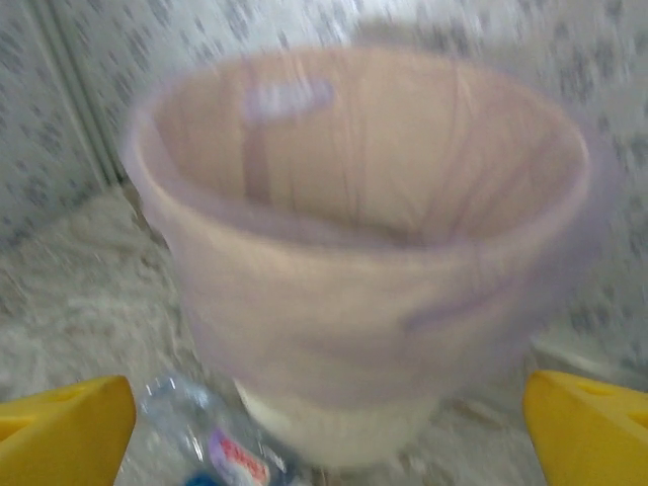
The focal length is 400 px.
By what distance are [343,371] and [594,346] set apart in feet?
1.45

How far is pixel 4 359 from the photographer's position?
17.34 inches

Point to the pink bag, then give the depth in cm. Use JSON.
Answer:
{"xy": [405, 299], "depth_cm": 15.1}

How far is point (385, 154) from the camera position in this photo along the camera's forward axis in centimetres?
38.9

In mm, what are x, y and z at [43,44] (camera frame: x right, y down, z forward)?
(-403, -285, 559)

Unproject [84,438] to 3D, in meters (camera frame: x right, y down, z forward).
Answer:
(-0.047, 0.038, 0.077)

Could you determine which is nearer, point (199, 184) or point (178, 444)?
point (199, 184)

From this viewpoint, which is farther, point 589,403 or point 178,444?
point 178,444

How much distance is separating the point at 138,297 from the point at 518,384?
470 millimetres

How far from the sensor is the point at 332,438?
29.7 centimetres

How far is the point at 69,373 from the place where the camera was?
1.414 ft

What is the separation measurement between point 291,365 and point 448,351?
0.230ft

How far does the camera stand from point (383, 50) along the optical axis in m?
0.33

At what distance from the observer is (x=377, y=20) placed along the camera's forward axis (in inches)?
14.62

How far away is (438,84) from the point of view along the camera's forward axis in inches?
12.87

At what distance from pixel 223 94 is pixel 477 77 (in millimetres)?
197

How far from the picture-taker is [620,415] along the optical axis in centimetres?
6.8

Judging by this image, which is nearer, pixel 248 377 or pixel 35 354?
pixel 248 377
